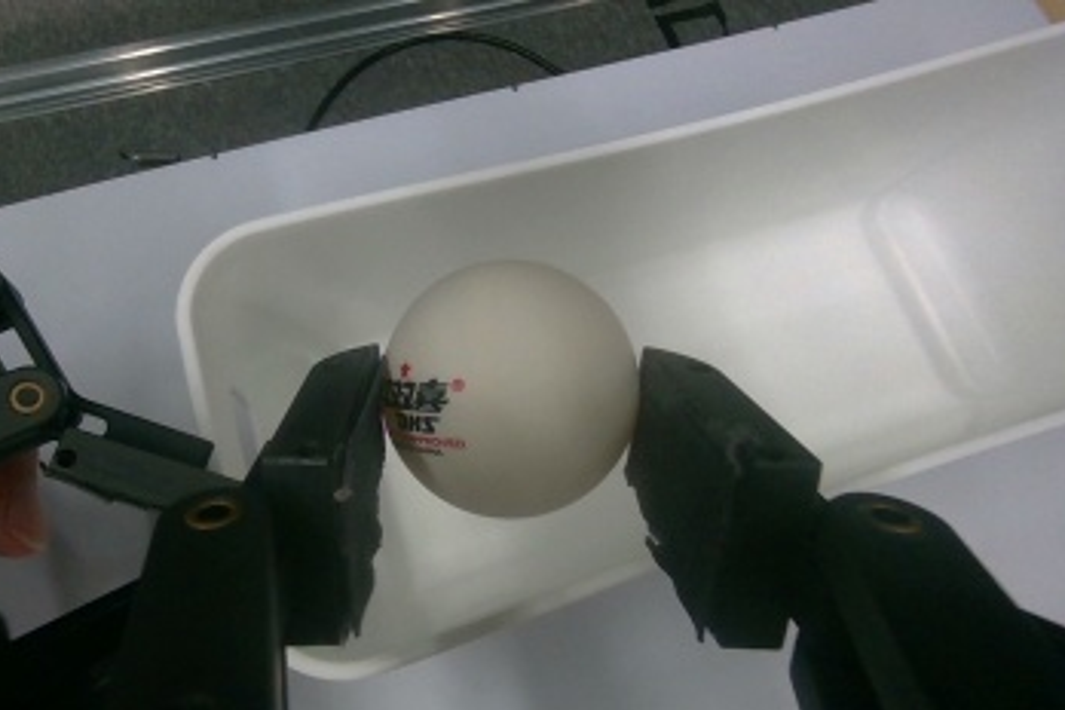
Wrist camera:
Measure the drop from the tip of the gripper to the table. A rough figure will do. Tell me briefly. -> To bring its tips level with the table, the hand must descend 13 cm.
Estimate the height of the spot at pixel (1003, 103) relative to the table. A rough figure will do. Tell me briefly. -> Measured up from the table, the spot at pixel (1003, 103) is at 6 cm.
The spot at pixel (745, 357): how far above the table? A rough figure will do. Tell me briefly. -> The spot at pixel (745, 357) is 0 cm above the table.
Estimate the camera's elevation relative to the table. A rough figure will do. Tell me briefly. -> The camera is 24 cm above the table.
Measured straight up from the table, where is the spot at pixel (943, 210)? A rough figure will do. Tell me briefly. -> Relative to the table, the height of the spot at pixel (943, 210) is 2 cm.
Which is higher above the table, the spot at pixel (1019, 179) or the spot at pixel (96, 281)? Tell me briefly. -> The one that's higher is the spot at pixel (1019, 179).
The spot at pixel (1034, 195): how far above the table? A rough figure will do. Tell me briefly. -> The spot at pixel (1034, 195) is 5 cm above the table.
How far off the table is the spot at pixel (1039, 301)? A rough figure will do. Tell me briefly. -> The spot at pixel (1039, 301) is 3 cm above the table.
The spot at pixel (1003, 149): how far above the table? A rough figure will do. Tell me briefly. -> The spot at pixel (1003, 149) is 5 cm above the table.
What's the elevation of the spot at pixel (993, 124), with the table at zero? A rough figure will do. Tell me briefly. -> Measured up from the table, the spot at pixel (993, 124) is at 5 cm.
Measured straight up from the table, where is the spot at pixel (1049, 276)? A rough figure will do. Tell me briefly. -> Measured up from the table, the spot at pixel (1049, 276) is at 4 cm.
